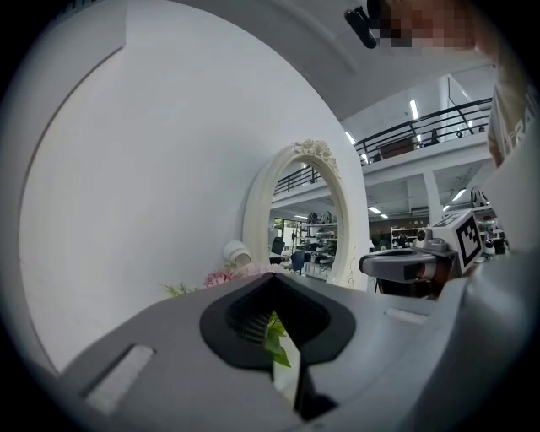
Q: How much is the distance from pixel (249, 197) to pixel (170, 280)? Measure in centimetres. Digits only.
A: 26.7
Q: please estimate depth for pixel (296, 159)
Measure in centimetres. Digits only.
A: 40.2
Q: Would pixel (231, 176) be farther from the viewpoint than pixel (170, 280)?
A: yes
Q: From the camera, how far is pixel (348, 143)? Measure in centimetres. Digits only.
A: 93.2
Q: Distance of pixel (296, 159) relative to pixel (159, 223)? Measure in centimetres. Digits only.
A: 42.3
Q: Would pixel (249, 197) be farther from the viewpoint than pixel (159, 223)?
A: yes
